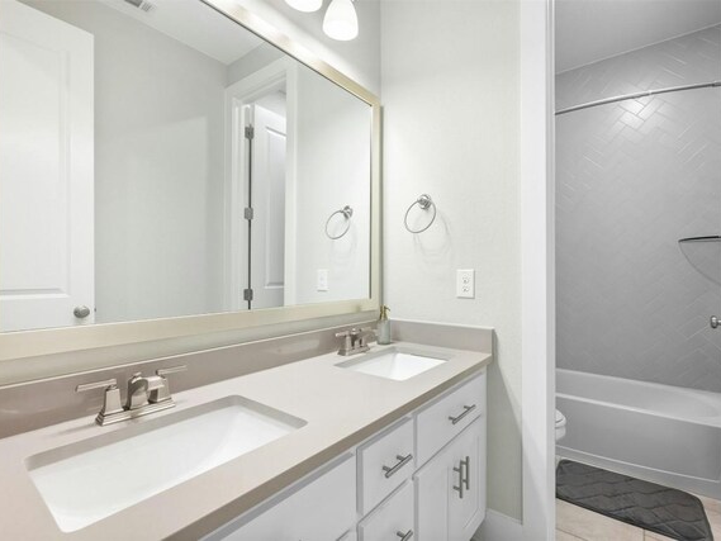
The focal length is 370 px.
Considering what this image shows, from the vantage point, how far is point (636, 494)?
6.27 ft

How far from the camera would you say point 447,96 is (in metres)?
1.66

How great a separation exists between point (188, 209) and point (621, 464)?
256 centimetres

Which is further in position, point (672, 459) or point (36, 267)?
point (672, 459)

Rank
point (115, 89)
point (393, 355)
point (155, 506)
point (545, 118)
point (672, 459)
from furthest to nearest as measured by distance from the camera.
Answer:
1. point (672, 459)
2. point (393, 355)
3. point (545, 118)
4. point (115, 89)
5. point (155, 506)

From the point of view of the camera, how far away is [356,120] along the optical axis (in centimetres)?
178

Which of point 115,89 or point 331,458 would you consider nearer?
point 331,458

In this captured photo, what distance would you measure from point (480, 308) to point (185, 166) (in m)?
1.22

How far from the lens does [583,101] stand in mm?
2784

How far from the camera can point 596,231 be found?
107 inches

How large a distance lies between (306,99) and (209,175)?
59cm

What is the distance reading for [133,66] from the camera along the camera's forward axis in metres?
0.99

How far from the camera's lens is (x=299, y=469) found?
0.66 m

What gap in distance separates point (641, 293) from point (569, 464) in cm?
124

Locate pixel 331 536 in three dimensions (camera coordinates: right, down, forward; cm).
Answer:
(-6, 53, 75)

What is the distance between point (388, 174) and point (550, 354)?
1.09 meters

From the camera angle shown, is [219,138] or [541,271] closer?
[219,138]

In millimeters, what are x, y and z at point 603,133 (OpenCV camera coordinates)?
(1738, -977, 2679)

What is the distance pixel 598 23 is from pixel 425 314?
6.98ft

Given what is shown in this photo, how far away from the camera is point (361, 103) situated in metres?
1.79

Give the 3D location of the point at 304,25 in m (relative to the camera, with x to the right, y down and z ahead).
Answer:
(-0.22, -0.96, 1.47)

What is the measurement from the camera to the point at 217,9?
1.14 meters

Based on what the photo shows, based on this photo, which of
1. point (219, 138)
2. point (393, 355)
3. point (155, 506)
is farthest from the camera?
point (393, 355)
